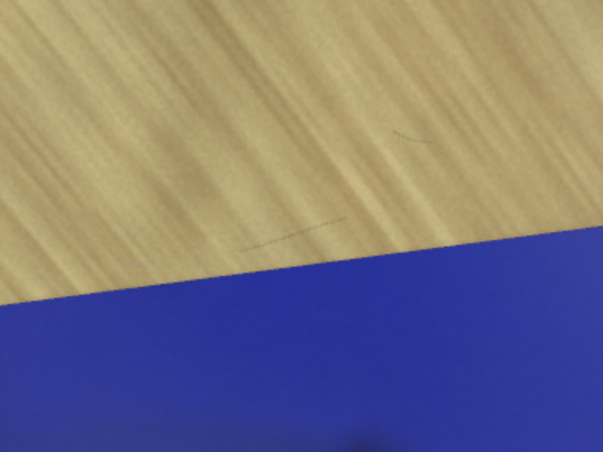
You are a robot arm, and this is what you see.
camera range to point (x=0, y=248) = 0.124 m
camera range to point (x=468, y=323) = 0.122 m
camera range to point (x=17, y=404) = 0.127 m
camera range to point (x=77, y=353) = 0.125 m
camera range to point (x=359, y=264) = 0.121 m
